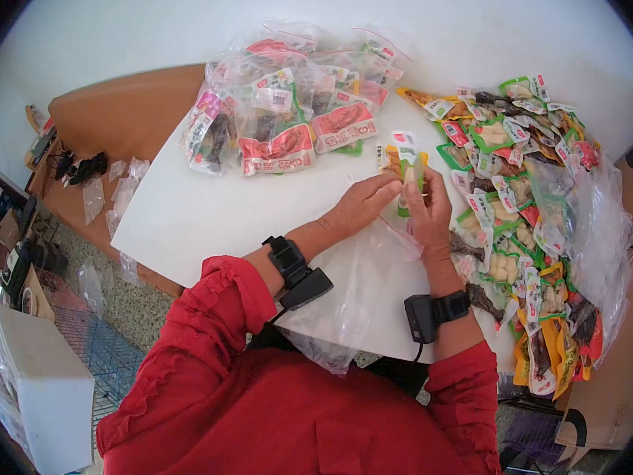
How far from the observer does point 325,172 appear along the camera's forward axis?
1.332ft

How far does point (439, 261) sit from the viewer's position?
30.4 cm

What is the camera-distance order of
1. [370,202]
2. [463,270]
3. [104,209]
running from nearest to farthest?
[370,202] < [463,270] < [104,209]

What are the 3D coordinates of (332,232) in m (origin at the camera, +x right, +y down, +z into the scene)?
(0.020, -0.006, 0.317)

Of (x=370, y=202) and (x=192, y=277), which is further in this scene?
(x=192, y=277)

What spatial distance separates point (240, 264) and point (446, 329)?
0.29 meters

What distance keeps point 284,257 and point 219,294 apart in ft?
0.30

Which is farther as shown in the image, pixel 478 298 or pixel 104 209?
pixel 104 209

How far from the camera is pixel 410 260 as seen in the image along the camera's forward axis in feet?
1.19

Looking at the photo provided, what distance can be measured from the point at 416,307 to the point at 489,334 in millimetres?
175

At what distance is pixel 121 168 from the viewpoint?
0.94 metres

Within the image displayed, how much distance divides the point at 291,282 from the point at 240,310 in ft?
0.25

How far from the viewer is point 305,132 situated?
379 mm

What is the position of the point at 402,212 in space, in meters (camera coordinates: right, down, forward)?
(0.141, -0.041, 0.383)

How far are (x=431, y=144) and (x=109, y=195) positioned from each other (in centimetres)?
138.9

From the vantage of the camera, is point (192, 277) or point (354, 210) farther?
point (192, 277)

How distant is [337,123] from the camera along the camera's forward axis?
417 mm

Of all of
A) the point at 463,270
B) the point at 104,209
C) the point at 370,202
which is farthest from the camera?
the point at 104,209

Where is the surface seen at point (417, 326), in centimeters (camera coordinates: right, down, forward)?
(13.8, 12.1, 29.6)

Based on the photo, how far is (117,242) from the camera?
1.191 feet

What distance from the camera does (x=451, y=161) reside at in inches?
16.79

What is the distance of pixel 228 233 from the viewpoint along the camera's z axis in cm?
36.2

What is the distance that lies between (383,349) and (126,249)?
47.9 cm
